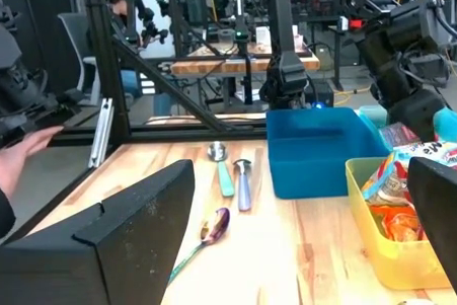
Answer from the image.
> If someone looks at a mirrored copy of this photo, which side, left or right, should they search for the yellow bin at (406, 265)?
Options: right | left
left
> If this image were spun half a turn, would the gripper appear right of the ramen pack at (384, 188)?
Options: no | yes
yes
